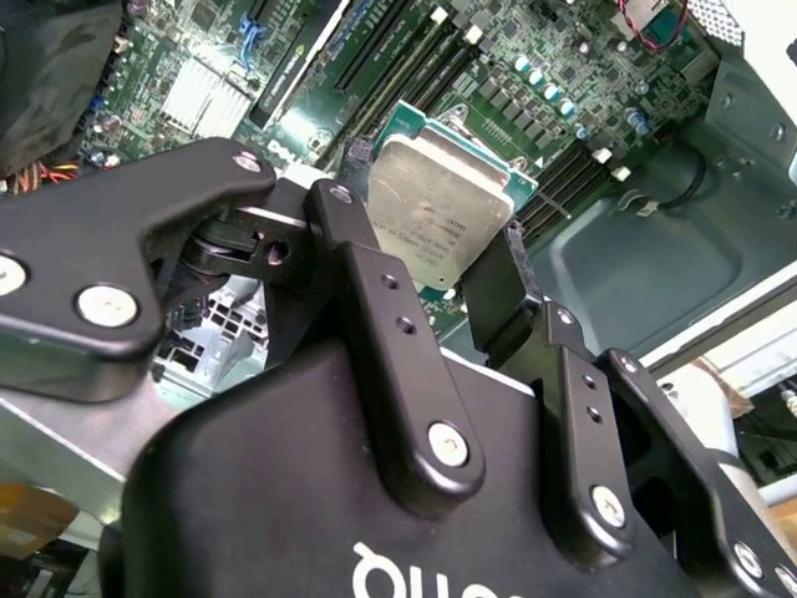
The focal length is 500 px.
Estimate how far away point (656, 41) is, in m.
0.28
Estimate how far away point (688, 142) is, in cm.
30.6
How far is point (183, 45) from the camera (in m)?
0.30
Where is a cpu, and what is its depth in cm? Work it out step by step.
Location: (443, 199)
Edge pixels: (372, 162), (491, 241)
Size in pixels = sqrt((491 - 372)^2 + (241 - 162)^2) = 143 px
True size ≈ 4.3 cm
Distance = focal length * true size / size in pixels = 500 * 4.3 / 143 = 15.0 cm
